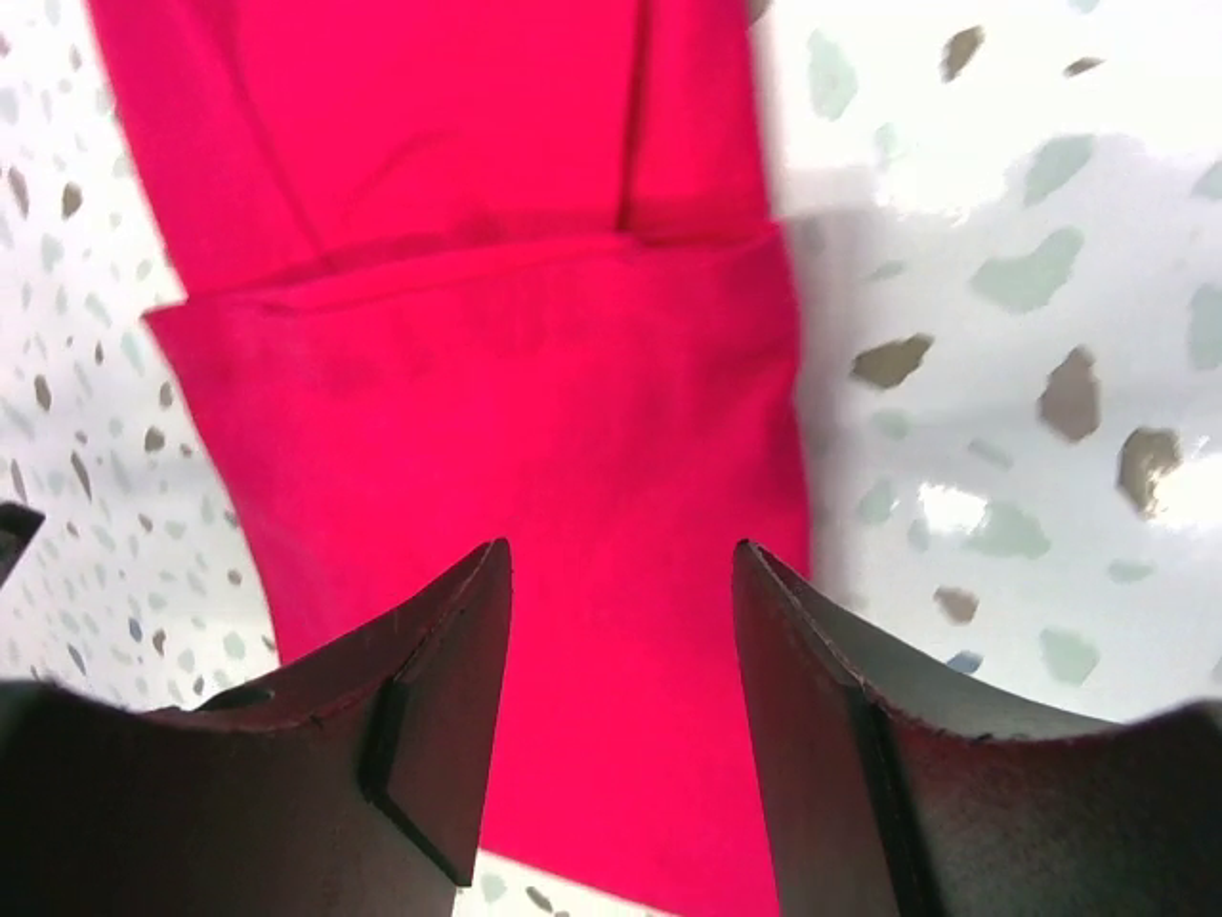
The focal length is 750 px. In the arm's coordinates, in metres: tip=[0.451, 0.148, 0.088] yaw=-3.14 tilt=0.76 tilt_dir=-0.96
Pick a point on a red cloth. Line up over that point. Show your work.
Red cloth: at (478, 249)
Where the gripper would land: (734, 479)
Gap right in the picture ≈ -0.071 m
Gap up in the picture ≈ 0.060 m
Picture right, in the arm's axes = (cos(yaw), sin(yaw)) = (cos(-3.14), sin(-3.14)) = (-1.000, -0.002)
Picture up, in the arm's axes = (-sin(yaw), cos(yaw)) = (0.002, -1.000)
Move = gap right × picture right + gap up × picture up = -0.071 × (-1.000, -0.002) + 0.060 × (0.002, -1.000) = (0.071, -0.060) m
Goal = tip + move = (0.451, 0.148) + (0.071, -0.060) = (0.522, 0.088) m
Length of the move = √(0.071² + (-0.060)²) = 0.093 m
Lined up to begin with (within 0.02 m)? 0.093 ≥ 0.02, so no
